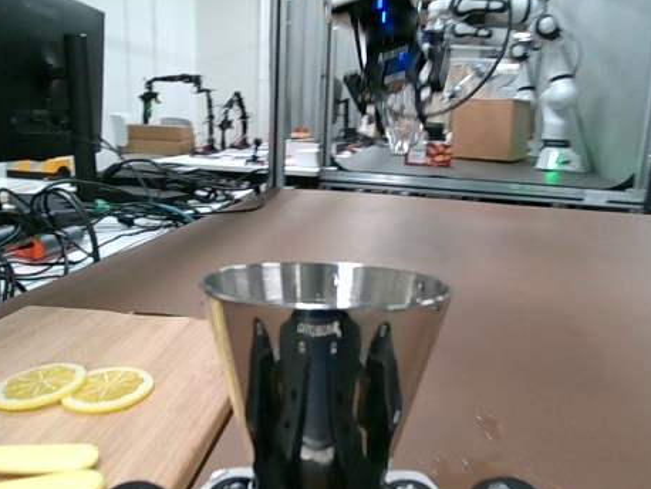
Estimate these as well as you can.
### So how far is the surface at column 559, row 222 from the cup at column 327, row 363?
1.235 metres.

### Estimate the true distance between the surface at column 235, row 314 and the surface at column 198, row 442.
0.272 metres.

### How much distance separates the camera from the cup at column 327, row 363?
0.084 metres.

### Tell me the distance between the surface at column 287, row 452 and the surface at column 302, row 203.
1.216 metres.

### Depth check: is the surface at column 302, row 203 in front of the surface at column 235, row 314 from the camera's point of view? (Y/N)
N.

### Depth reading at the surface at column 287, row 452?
0.089 metres.

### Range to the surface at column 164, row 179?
1.267 metres.

